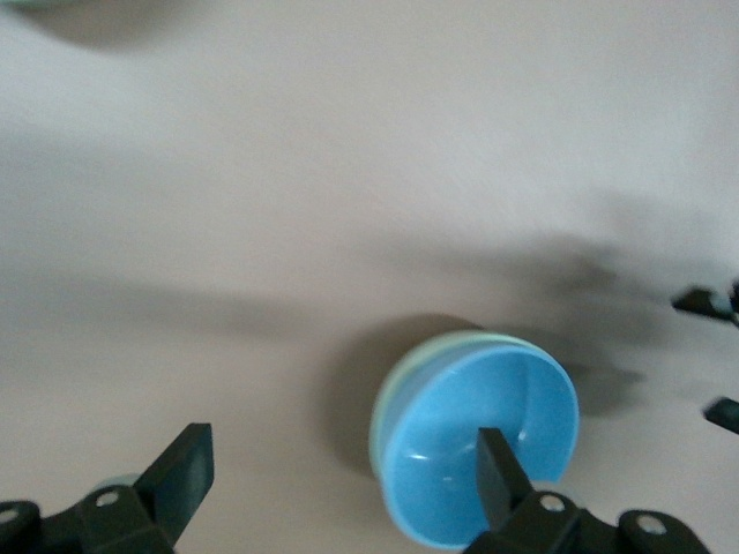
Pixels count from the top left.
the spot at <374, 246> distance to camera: 29.4 cm
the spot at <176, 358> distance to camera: 29.2 cm
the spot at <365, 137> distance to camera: 27.7 cm
